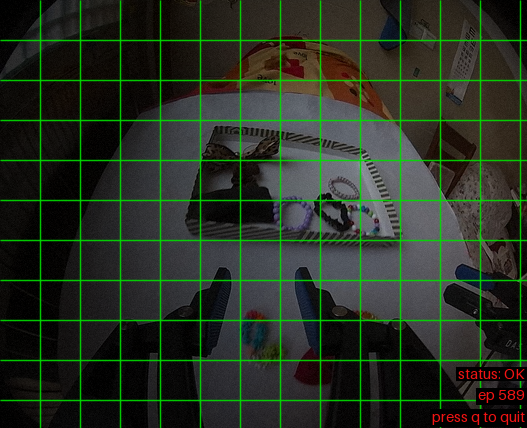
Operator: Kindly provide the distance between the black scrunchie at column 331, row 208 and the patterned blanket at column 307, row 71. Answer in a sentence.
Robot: My estimate is 0.427 m.
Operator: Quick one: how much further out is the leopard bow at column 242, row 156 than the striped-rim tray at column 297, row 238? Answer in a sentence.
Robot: I'd say 0.069 m.
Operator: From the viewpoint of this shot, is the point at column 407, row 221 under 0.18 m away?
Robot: No.
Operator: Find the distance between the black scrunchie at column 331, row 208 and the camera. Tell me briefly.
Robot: Around 0.324 m.
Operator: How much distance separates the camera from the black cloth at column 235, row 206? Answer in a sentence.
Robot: That's 0.263 m.
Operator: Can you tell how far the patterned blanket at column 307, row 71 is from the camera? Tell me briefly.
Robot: About 0.454 m.
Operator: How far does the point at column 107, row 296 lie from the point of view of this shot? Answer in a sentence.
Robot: The depth is 0.193 m.
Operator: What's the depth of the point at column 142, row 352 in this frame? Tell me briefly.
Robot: About 0.059 m.
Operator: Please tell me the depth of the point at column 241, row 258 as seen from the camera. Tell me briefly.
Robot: Close to 0.255 m.
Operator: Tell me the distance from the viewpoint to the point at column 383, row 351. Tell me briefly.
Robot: 0.056 m or so.
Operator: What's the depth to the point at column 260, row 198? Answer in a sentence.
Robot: It's about 0.280 m away.
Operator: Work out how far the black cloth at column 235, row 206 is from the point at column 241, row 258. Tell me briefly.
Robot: Around 0.069 m, point to point.
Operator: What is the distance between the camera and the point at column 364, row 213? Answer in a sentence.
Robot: It's 0.329 m away.
